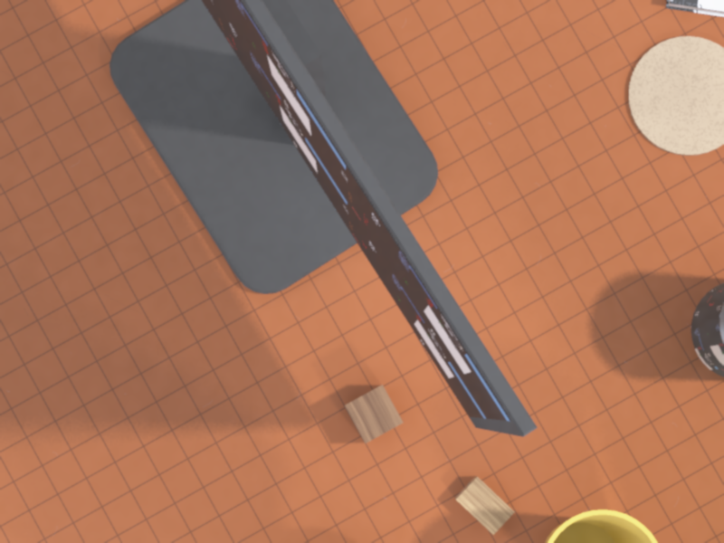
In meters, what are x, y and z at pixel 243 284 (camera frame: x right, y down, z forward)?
(-0.086, 0.010, 1.284)

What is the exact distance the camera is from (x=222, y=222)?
1286 mm

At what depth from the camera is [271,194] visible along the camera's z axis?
128.8 centimetres

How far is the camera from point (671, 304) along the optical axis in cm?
129.3

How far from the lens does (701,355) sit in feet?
4.172

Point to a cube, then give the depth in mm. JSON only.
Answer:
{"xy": [374, 414], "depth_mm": 1255}

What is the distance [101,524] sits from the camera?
1.279 meters

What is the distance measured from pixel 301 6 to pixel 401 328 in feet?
0.816

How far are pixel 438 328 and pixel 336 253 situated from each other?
375 millimetres

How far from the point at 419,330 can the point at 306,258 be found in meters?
0.220

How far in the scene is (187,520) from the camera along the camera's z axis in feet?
4.197

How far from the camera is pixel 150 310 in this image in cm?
129.1

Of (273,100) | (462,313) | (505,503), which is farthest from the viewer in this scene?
(505,503)

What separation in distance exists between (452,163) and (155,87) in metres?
0.226

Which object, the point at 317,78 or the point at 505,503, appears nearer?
the point at 317,78

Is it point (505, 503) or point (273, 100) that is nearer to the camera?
point (273, 100)

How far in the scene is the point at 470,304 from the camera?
1292 millimetres

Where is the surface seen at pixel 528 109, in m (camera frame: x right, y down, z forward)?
(0.124, -0.120, 1.303)
